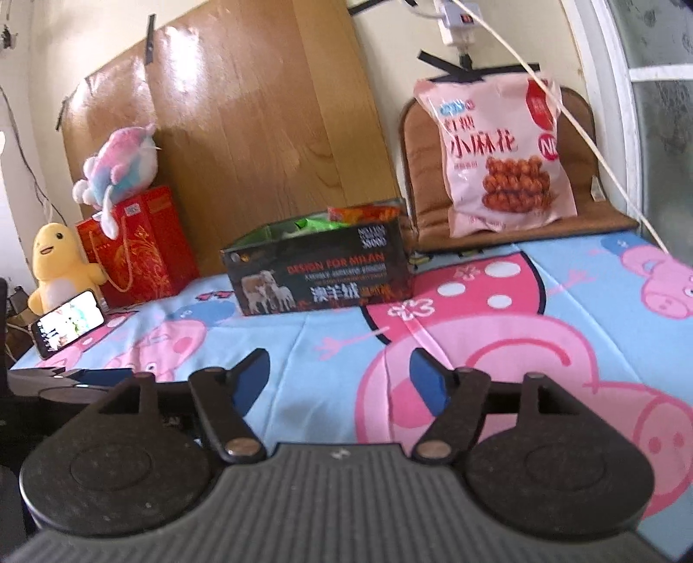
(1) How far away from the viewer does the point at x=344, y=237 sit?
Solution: 11.8 inches
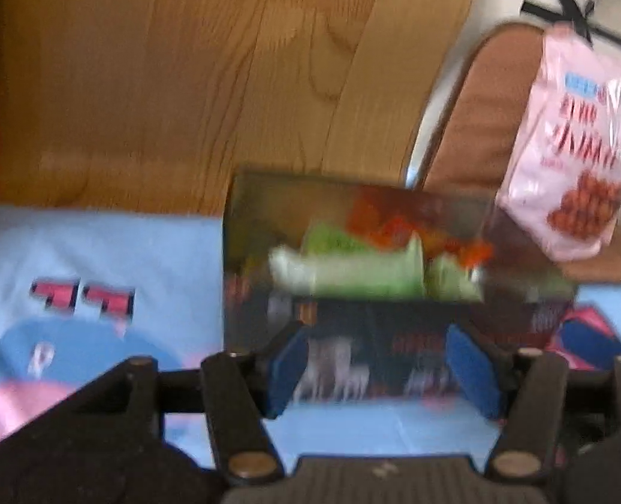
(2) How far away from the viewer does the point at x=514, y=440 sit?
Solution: 2.5 inches
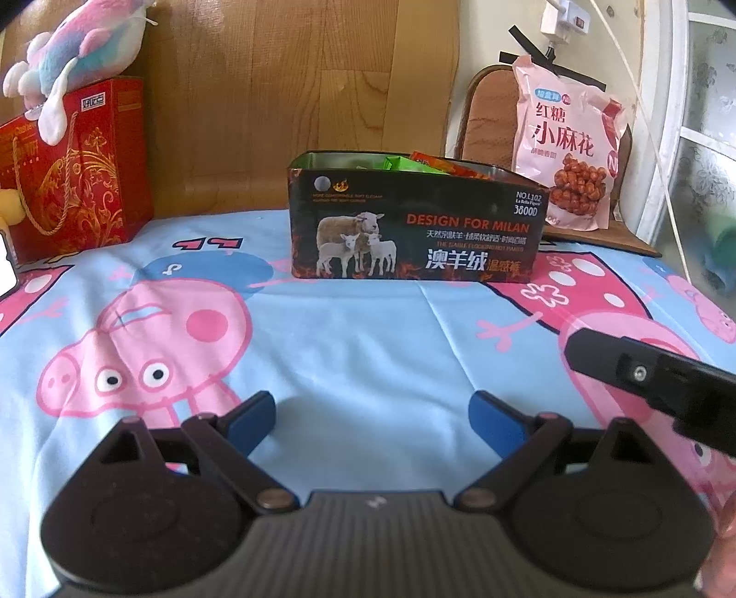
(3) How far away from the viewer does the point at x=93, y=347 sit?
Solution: 6.3 inches
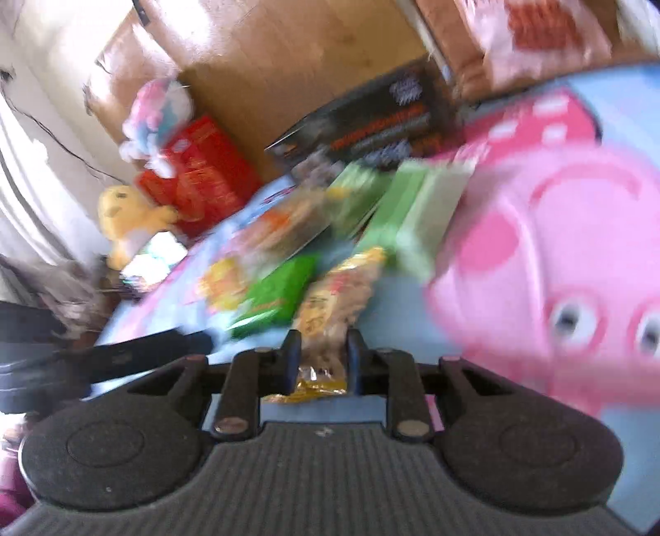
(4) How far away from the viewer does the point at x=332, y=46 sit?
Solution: 15.8 inches
